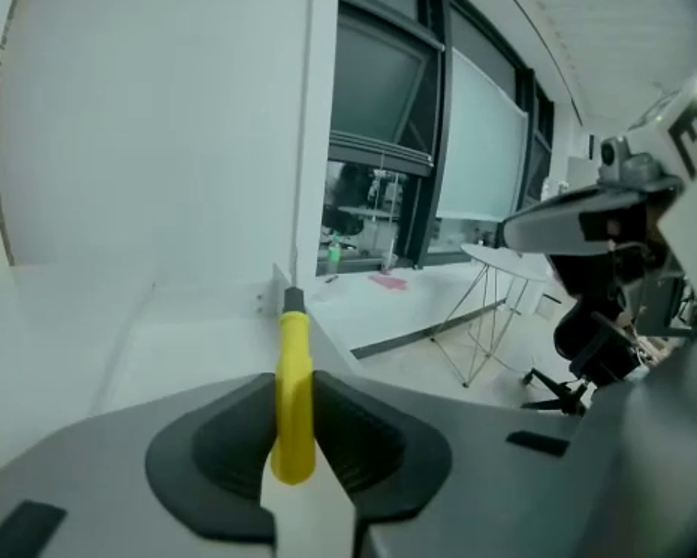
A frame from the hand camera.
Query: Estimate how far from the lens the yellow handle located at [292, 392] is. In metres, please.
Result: It's 0.098 m away.
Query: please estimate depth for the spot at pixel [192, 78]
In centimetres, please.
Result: Roughly 38.2 cm.
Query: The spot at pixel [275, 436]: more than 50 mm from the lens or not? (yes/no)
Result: yes
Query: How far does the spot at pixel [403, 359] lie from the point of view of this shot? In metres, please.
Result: Somewhere near 1.287 m.
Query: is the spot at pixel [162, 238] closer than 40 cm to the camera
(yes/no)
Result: no
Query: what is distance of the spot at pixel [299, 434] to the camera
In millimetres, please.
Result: I'd estimate 91 mm.
